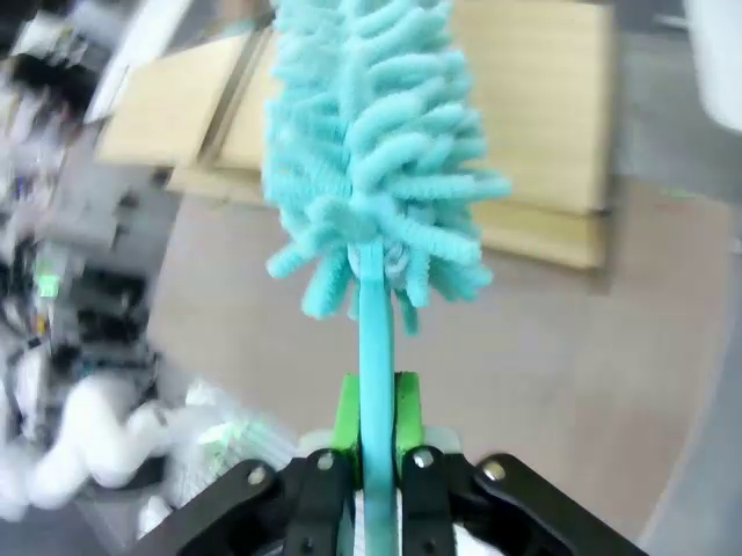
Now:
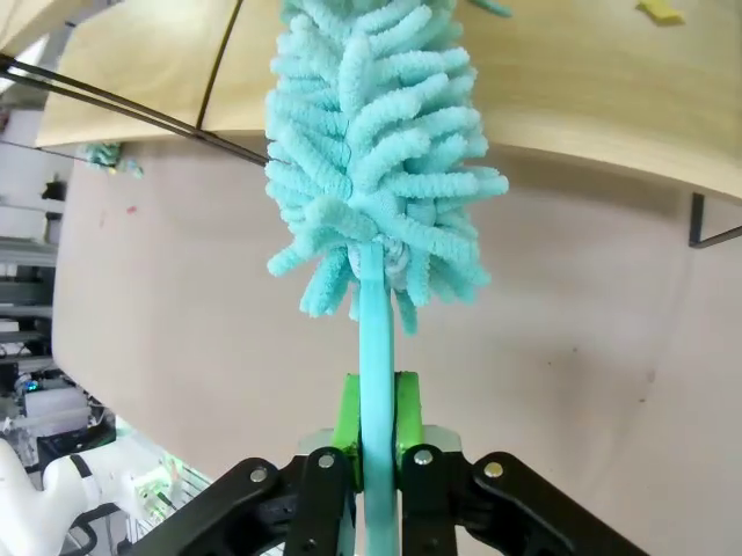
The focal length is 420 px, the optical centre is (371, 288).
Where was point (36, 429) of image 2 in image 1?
hidden
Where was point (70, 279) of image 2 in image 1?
[173, 280]
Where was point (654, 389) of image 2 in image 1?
[559, 377]
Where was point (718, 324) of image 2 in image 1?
[605, 340]
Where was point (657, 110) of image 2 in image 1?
[530, 217]
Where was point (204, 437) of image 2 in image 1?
[272, 396]
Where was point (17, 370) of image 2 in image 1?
[78, 355]
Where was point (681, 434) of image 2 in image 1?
[578, 409]
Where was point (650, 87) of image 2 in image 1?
[529, 205]
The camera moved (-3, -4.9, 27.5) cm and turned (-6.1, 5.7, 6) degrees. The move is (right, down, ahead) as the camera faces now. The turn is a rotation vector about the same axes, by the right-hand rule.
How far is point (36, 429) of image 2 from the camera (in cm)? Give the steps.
Same point in image 1: hidden, so can't triangulate
Depth: about 167.4 cm
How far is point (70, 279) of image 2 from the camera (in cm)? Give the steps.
Same point in image 1: (173, 280)
Lens distortion: too large to triangulate
Depth: about 66.4 cm
